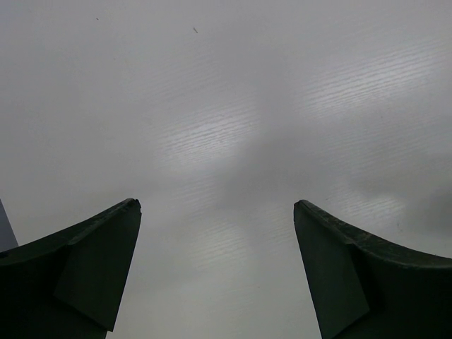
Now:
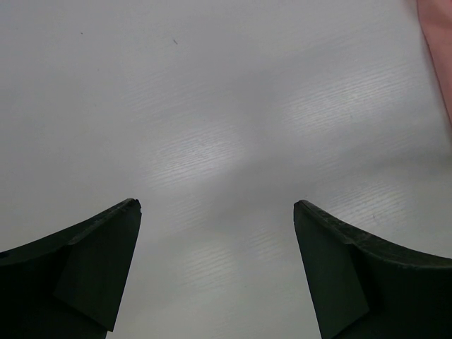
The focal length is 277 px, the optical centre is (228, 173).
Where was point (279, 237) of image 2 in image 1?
[288, 227]
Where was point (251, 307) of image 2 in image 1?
[255, 294]
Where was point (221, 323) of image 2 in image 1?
[225, 308]
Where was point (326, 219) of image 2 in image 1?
on the gripper
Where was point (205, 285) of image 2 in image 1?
[210, 271]
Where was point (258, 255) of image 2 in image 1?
[265, 243]
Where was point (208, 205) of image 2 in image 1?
[216, 191]
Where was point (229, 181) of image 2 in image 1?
[239, 167]
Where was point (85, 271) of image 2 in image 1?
on the gripper
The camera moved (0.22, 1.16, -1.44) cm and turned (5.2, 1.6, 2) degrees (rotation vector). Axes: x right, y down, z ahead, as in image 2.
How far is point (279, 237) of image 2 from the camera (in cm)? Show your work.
Same point in image 1: (288, 227)
Lens distortion: small
With the camera's turn undone = (288, 227) rotated by (-5.2, -1.6, -2) degrees = (283, 251)
Parallax in y = 251 - 237 = 14 px
Pixels from centre = 251 - 173 = 78 px
Depth = (focal length * move down - pixels from centre * move ahead) / parallax = (277 * 1.16 - 78 * (-1.44)) / 14 = (321.32 - (-112.32)) / 14 = 433.64 / 14 = 31.0 cm
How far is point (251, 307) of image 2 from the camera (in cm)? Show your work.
Same point in image 1: (255, 294)
Lens distortion: small
With the camera's turn undone = (255, 294) rotated by (-5.2, -1.6, -2) degrees = (253, 324)
Parallax in y = 324 - 307 = 17 px
Pixels from centre = 324 - 173 = 151 px
Depth = (focal length * move down - pixels from centre * move ahead) / parallax = (277 * 1.16 - 151 * (-1.44)) / 17 = (321.32 - (-217.44)) / 17 = 538.76 / 17 = 31.7 cm
